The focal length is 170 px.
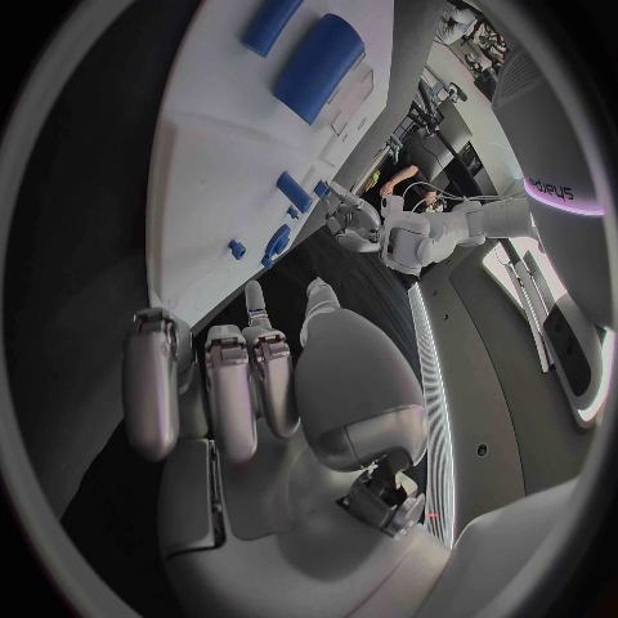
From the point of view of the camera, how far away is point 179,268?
10.7 cm

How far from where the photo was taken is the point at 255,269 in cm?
34.2

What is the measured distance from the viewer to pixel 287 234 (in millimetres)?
327

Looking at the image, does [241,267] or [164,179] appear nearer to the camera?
[164,179]

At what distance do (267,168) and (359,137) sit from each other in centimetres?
27.8

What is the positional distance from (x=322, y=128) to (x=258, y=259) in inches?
8.20

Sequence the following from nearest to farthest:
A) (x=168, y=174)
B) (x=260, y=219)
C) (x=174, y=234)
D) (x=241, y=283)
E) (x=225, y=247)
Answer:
(x=168, y=174)
(x=174, y=234)
(x=225, y=247)
(x=260, y=219)
(x=241, y=283)

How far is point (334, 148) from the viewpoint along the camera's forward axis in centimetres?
22.5

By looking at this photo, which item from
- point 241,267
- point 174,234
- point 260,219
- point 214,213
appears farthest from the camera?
point 241,267

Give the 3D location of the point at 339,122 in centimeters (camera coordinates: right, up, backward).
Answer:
(3.7, 16.4, -14.5)

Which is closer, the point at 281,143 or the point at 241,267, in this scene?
the point at 281,143

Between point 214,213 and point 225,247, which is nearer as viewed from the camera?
point 214,213

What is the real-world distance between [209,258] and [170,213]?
6.6 cm

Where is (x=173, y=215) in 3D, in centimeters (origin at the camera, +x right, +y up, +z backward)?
(-7.5, 4.3, -7.6)

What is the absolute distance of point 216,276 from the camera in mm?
204

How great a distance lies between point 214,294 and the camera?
0.229 metres

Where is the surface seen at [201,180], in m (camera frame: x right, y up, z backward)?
(-0.060, 0.060, -0.079)

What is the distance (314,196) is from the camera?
32.7 cm

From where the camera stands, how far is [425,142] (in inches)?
41.46

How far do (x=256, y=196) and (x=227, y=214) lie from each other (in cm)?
3.6

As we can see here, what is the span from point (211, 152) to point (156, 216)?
0.140ft

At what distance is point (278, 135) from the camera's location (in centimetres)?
12.3
